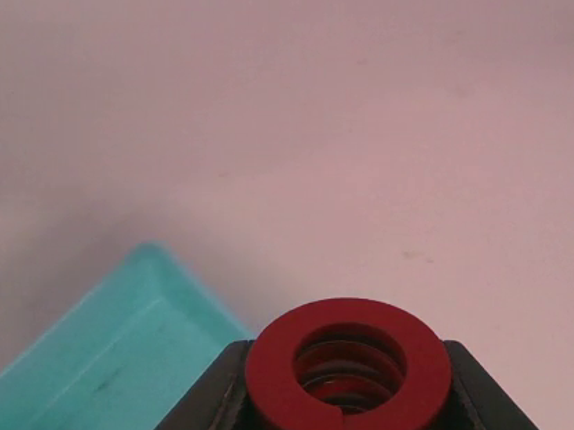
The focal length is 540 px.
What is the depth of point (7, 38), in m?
0.309
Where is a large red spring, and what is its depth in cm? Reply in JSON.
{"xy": [347, 374], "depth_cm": 9.1}
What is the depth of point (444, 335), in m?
0.305
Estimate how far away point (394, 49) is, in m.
0.364
